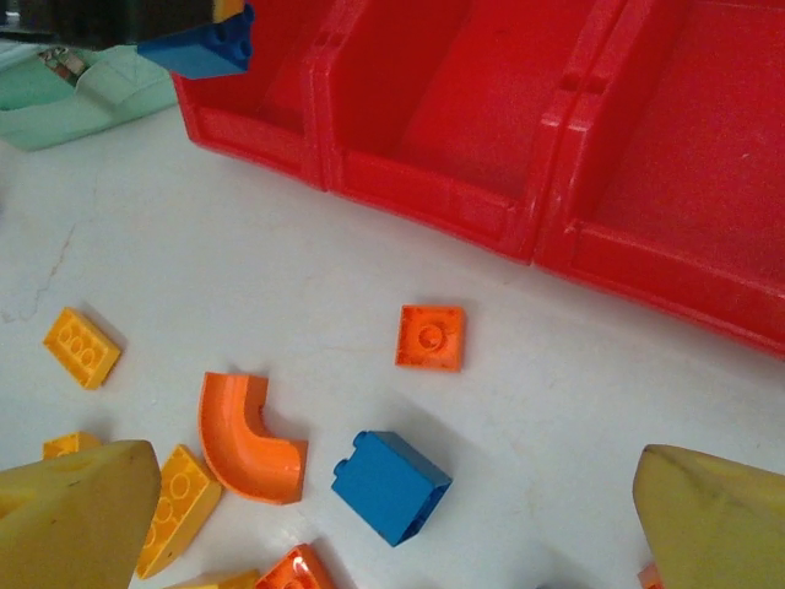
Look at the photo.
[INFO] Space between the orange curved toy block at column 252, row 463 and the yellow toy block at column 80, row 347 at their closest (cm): 8.9
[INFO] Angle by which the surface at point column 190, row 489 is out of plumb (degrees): 88
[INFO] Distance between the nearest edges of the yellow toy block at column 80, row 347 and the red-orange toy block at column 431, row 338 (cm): 20.0
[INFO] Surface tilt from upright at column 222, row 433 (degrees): 80
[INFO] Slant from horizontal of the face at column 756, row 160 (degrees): 2
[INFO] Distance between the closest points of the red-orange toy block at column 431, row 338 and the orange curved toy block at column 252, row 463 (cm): 6.5
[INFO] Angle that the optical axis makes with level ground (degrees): 63
